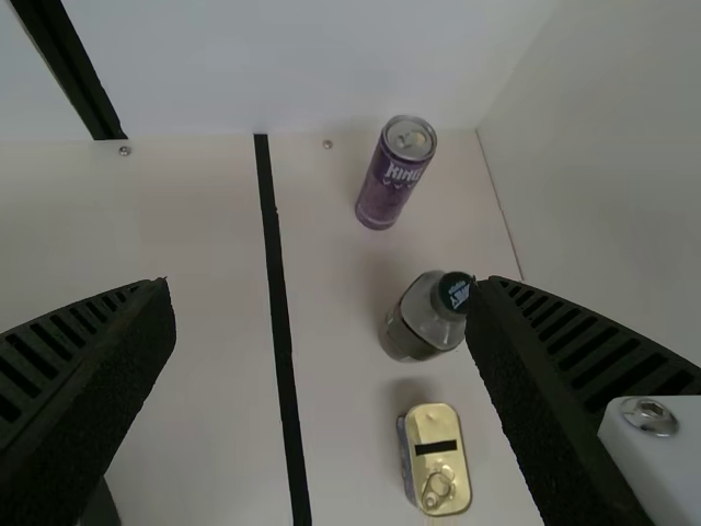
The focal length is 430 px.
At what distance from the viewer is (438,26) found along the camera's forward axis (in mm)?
461

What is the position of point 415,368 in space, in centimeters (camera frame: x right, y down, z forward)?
(7.3, 12.0, 48.7)

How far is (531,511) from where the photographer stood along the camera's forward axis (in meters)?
0.449

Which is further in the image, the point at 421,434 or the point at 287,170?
the point at 287,170

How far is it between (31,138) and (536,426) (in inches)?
24.84

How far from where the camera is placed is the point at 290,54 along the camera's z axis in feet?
1.519

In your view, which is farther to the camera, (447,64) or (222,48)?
(447,64)

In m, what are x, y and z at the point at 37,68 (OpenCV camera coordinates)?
(-0.316, -0.196, 0.430)

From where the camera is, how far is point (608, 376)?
0.242 feet

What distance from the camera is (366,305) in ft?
1.660

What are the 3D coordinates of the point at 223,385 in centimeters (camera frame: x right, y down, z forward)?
(-13.2, 12.8, 44.7)

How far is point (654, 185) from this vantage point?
1.193 ft

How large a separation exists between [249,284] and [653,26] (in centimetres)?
44.9

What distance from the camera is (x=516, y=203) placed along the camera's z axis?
558mm

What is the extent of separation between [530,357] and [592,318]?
0.018 metres

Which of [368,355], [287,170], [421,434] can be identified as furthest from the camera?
[287,170]

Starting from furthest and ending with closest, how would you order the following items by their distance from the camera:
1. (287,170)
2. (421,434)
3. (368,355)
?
(287,170), (368,355), (421,434)

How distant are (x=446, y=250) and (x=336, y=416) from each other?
245mm

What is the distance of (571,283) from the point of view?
47.2 cm

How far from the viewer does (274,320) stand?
481mm

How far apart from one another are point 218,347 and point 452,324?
0.825 ft

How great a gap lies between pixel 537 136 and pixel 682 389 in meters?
0.496

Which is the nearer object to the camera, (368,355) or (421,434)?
(421,434)
